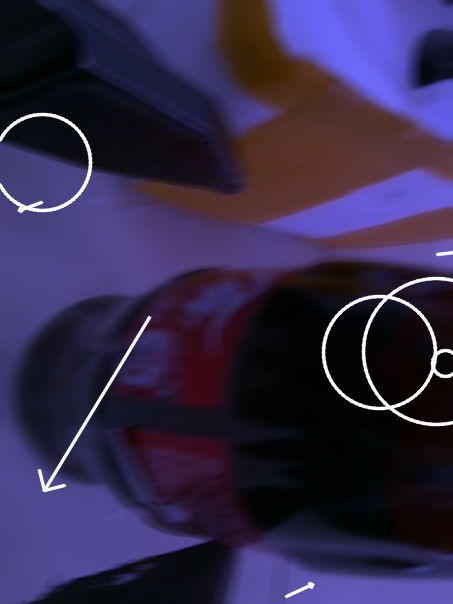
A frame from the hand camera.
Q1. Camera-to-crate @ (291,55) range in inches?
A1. 3.5 inches.

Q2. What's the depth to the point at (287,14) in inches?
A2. 3.5 inches.

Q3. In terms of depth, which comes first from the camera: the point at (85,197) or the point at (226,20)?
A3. The point at (226,20).

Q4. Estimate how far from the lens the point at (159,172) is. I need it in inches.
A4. 3.4 inches.

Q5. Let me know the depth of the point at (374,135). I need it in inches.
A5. 4.3 inches.

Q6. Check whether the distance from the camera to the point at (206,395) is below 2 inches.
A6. No.

